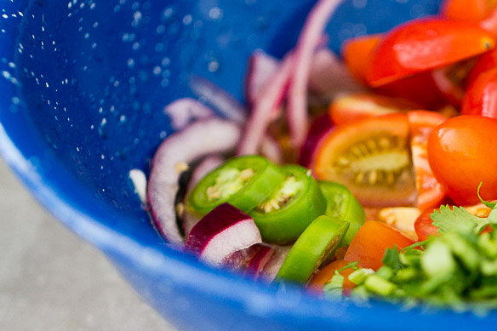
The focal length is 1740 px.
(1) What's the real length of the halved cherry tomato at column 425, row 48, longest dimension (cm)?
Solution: 2.8 cm
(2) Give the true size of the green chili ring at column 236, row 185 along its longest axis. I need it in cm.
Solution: 2.2 cm
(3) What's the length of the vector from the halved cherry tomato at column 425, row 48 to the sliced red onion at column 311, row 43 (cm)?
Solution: 4.8 cm
